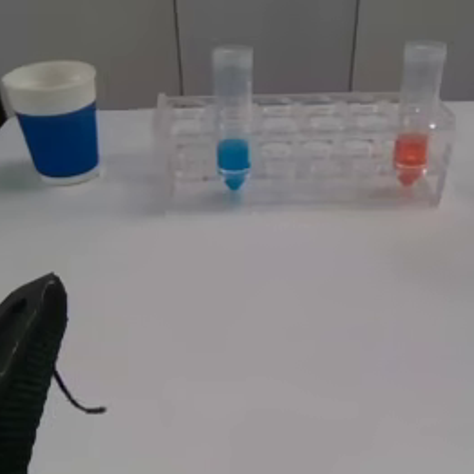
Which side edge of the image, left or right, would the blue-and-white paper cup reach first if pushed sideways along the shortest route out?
Left
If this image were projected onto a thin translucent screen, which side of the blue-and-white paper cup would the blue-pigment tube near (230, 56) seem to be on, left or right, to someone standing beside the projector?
Right
